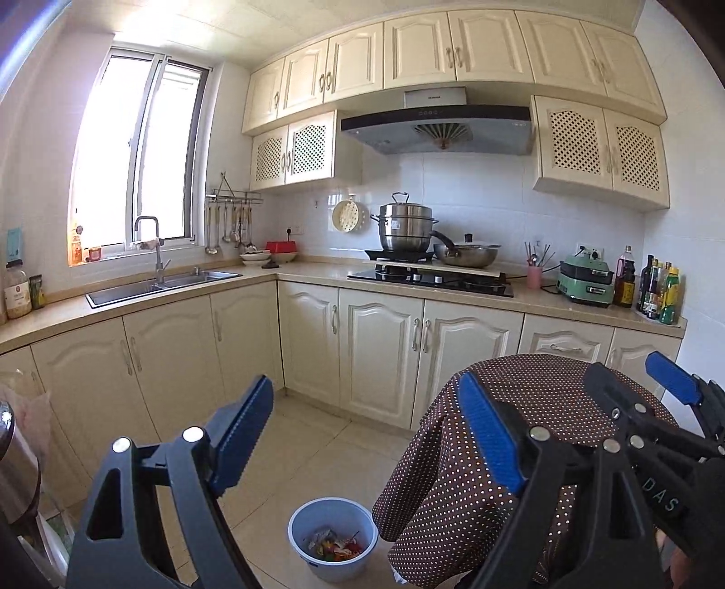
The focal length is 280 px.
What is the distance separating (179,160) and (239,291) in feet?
3.698

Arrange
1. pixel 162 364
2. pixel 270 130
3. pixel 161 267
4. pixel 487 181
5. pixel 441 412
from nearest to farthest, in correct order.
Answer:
1. pixel 441 412
2. pixel 162 364
3. pixel 161 267
4. pixel 487 181
5. pixel 270 130

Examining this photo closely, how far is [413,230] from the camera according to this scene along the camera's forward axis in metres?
1.316

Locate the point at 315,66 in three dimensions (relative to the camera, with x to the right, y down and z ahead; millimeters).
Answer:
(-304, -1455, 1244)

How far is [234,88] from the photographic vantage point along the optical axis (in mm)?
1448

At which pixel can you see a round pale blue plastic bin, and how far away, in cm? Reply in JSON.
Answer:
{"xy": [333, 539], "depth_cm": 67.1}

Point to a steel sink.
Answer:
[168, 284]

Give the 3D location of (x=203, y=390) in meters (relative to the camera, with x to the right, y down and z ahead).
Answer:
(-0.749, 0.412, 1.095)

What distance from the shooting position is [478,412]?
0.098 m

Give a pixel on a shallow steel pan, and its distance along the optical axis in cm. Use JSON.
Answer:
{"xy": [469, 256], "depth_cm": 113.8}

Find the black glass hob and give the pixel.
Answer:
[431, 279]

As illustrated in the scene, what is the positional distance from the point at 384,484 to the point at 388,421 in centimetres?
35.5

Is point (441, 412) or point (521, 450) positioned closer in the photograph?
point (521, 450)

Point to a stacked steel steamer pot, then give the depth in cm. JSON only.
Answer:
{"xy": [404, 227], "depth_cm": 131.0}

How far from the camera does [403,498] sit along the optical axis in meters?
0.506

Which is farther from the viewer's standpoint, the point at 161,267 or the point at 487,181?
the point at 487,181

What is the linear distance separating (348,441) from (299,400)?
0.471 metres

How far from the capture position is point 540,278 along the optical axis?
120.0cm

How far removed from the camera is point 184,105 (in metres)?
1.285

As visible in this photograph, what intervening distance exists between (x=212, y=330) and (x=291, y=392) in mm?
709

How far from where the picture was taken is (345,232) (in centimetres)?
186.5

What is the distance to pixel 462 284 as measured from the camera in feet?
3.947

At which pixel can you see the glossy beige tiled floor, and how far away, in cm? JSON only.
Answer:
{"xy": [299, 444], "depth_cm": 124.7}
